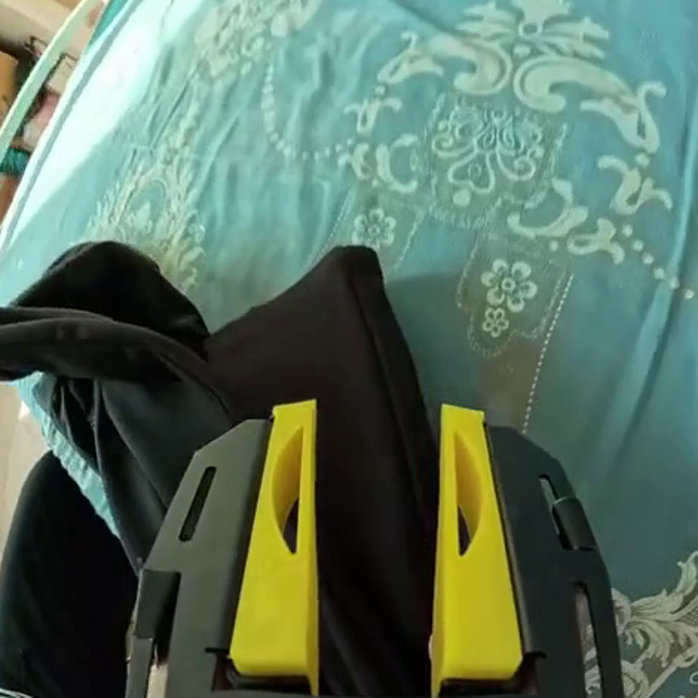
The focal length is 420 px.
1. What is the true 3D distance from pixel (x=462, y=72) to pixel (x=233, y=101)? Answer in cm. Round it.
around 26 cm
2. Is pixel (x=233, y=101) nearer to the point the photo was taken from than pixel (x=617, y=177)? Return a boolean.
false
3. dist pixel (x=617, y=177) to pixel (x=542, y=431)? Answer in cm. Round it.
around 19 cm
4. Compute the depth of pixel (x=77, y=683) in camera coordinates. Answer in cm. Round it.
around 35 cm
